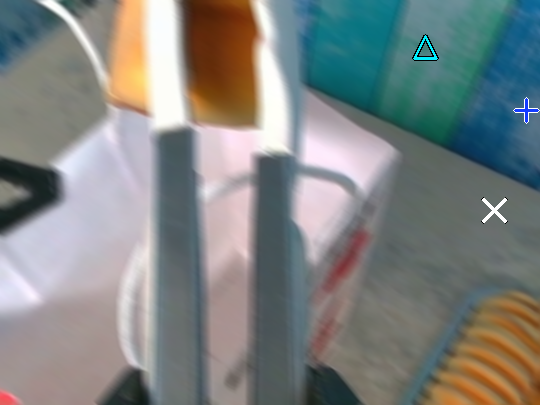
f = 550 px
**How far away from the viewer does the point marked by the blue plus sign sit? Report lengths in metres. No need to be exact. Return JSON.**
{"result_m": 0.57}

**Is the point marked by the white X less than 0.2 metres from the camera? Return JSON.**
{"result": false}

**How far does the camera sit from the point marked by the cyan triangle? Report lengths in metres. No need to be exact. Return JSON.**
{"result_m": 0.58}

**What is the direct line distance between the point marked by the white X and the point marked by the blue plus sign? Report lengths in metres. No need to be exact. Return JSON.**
{"result_m": 0.10}

